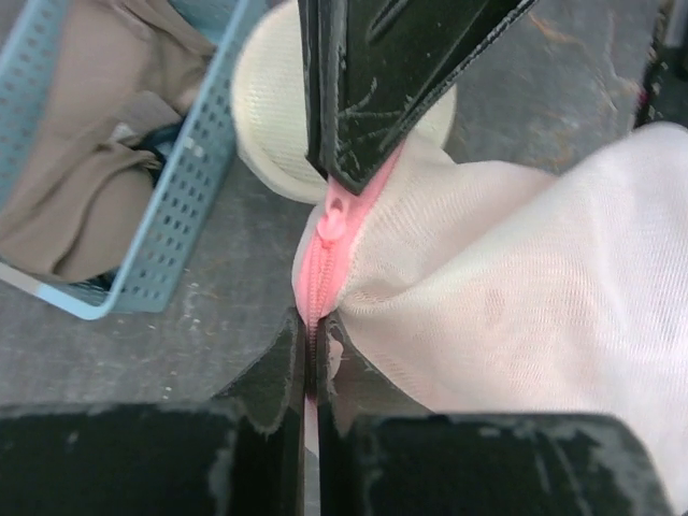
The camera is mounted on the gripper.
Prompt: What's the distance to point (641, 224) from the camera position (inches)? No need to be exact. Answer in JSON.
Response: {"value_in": 6}

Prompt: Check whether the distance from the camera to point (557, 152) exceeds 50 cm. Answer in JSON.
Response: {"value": false}

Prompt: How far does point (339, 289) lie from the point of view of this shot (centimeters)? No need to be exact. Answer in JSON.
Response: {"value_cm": 14}

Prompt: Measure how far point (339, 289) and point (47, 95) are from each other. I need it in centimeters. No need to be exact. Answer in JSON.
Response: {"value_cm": 44}

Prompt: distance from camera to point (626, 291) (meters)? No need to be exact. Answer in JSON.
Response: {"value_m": 0.15}

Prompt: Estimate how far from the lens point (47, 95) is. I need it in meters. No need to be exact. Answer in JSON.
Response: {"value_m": 0.43}

